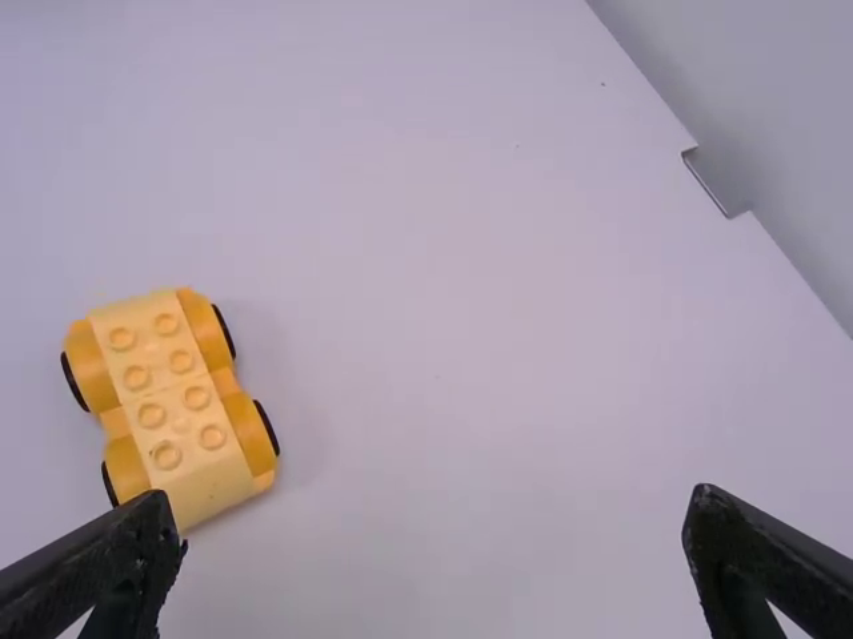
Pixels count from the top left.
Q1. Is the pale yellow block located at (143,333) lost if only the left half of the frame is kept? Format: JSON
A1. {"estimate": "no"}

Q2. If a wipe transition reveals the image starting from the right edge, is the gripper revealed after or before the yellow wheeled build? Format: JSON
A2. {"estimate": "before"}

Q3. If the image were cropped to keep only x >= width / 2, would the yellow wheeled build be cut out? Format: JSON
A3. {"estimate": "yes"}

